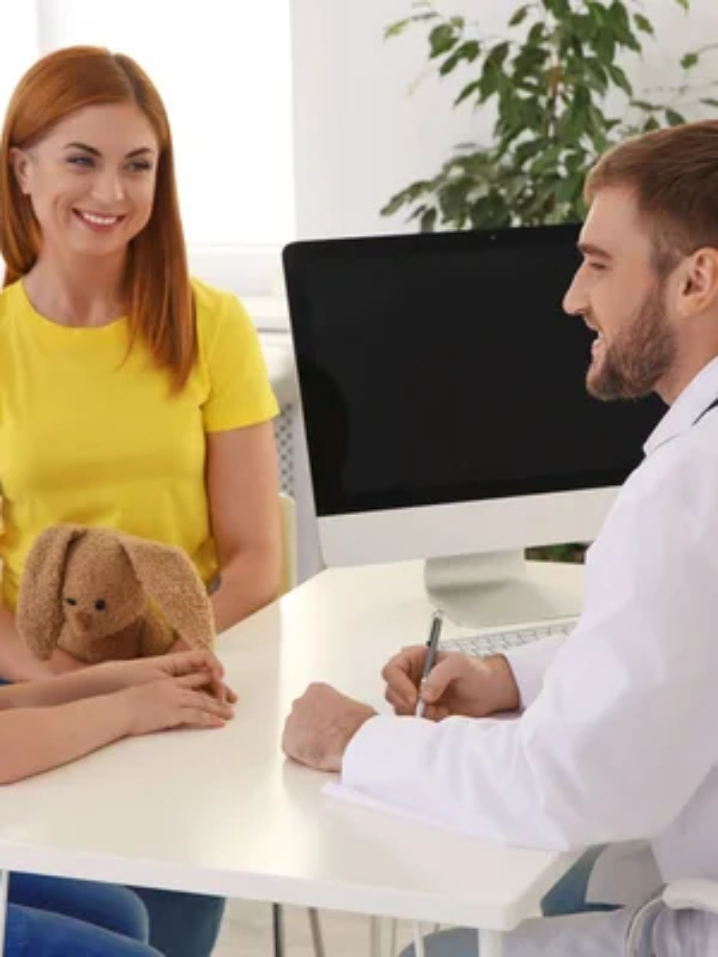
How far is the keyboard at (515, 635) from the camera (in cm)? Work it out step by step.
Edge pixels: (440, 649), (569, 631)
Real span ≈ 13.6 cm
Apparent span = √((569 − 440)² + (649 − 631)²) = 130 px
Focal length ≈ 3040 px
Distance = focal length × real span / apparent span = 3040 × 13.6 / 130 = 318.0 cm
